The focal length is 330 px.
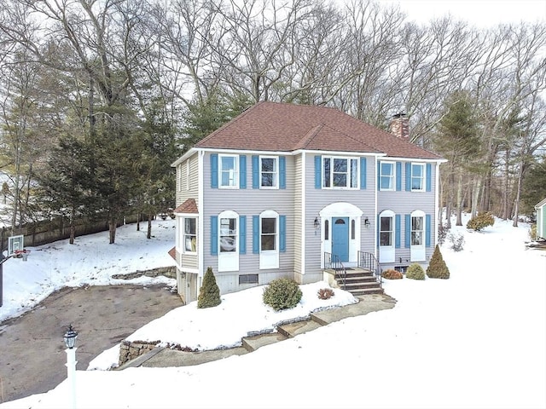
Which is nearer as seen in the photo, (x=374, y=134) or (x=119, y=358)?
(x=119, y=358)

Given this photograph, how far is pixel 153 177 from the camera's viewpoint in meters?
23.4

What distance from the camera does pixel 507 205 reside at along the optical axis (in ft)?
117

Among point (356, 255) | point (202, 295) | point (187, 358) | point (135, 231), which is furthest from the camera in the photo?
point (135, 231)

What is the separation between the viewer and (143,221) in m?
32.9

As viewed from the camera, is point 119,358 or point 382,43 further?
point 382,43

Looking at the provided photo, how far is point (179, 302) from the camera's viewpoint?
15.5 meters

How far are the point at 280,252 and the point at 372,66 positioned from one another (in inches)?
912

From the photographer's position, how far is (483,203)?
3806cm

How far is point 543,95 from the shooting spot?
33.0 metres

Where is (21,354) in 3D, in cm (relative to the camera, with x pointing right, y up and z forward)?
(-809, -482, 1063)

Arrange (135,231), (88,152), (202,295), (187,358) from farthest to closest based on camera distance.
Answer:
(135,231), (88,152), (202,295), (187,358)

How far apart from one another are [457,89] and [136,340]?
33187mm

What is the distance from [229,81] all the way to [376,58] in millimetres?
13391

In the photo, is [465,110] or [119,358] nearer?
[119,358]

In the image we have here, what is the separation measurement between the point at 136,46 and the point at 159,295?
21.2 metres

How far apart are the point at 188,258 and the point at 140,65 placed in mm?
20005

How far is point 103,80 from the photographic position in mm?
25547

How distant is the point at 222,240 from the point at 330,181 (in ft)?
17.0

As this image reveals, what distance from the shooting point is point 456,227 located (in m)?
27.7

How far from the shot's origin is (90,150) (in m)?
21.5

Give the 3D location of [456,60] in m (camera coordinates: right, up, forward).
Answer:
(17.01, 13.30, 30.53)

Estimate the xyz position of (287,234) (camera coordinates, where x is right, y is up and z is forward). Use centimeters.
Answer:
(65, -132, 1435)
